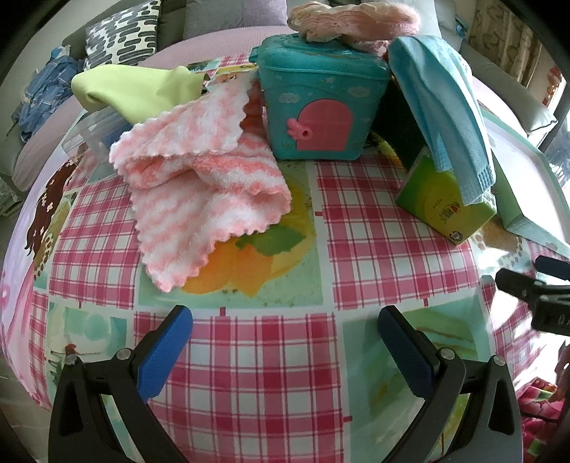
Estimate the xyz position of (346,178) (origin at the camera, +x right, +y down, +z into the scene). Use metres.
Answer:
(0.047, -0.049, 0.154)

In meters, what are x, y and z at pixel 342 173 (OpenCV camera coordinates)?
(0.044, -0.055, 0.157)

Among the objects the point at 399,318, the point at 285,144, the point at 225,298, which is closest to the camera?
the point at 399,318

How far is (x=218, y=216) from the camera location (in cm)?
11.5

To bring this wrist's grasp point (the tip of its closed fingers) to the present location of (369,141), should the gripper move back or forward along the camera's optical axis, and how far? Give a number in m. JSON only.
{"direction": "forward", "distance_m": 0.045}

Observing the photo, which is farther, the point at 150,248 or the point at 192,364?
the point at 150,248

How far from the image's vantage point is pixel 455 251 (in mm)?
127

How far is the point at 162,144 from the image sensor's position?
11.1 cm

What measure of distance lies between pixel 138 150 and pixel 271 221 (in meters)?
0.107

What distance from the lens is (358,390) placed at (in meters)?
0.092

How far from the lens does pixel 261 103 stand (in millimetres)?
126

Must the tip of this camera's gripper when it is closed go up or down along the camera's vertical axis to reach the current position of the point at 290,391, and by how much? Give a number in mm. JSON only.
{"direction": "down", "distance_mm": 40}

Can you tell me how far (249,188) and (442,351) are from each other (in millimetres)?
123

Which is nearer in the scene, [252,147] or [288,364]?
[288,364]

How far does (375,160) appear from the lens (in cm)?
16.4

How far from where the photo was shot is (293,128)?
0.126m

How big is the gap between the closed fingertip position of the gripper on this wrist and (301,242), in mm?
38

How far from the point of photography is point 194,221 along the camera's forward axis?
128 millimetres

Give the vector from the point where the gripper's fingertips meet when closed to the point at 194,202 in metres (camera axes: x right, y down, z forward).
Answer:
(-0.060, -0.064, 0.005)

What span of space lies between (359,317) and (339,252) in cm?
4.0

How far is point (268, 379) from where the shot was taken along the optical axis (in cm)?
9.6

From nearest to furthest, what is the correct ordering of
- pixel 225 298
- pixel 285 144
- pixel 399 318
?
pixel 399 318 → pixel 225 298 → pixel 285 144

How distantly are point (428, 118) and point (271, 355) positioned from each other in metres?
0.143

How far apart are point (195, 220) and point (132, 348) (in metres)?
0.092

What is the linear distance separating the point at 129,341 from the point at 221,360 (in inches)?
2.48

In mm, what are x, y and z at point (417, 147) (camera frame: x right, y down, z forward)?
(91, -67, 119)

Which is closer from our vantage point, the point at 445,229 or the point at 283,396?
the point at 283,396
